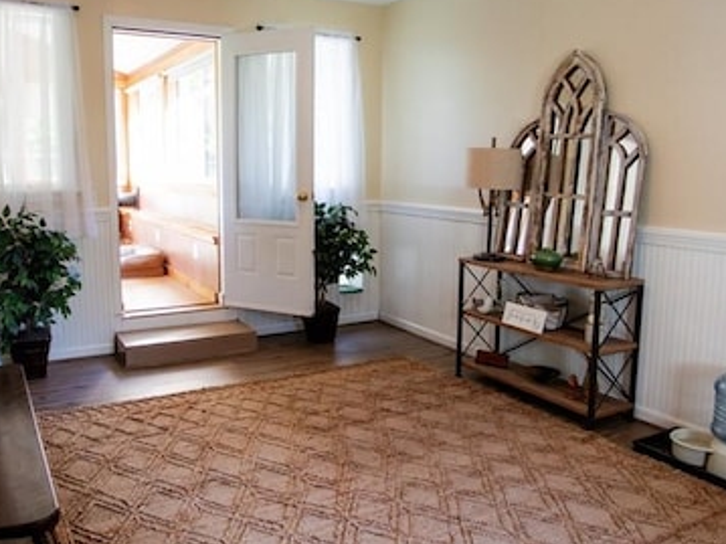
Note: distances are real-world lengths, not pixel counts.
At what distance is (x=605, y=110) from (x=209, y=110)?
13.1 ft

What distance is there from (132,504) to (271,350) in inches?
91.3

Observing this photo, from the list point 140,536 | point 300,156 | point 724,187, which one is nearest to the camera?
point 140,536

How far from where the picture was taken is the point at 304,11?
522 centimetres

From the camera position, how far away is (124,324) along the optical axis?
492cm

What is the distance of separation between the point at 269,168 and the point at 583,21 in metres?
2.38

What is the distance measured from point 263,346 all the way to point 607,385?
2474 mm

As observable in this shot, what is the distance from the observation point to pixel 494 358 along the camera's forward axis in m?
4.21

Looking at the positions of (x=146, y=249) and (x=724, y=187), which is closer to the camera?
(x=724, y=187)

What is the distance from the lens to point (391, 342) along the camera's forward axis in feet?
17.1

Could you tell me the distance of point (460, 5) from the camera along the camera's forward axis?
475cm

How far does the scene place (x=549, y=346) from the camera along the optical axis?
4.24m

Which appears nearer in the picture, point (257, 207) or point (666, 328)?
point (666, 328)

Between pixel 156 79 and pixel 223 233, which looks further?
pixel 156 79

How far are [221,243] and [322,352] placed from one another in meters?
1.19

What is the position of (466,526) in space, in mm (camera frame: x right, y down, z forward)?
(395, 977, 2612)

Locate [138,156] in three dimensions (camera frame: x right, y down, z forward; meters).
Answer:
(-2.95, -1.52, 8.92)

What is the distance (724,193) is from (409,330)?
2.76 meters

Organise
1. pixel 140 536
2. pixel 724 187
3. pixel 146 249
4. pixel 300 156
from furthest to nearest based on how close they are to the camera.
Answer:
pixel 146 249, pixel 300 156, pixel 724 187, pixel 140 536

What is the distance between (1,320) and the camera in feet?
13.2

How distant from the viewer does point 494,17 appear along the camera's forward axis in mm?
4453

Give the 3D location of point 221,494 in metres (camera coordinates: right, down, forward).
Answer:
(-0.59, 0.92, 2.82)

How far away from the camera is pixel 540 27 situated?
13.5 feet
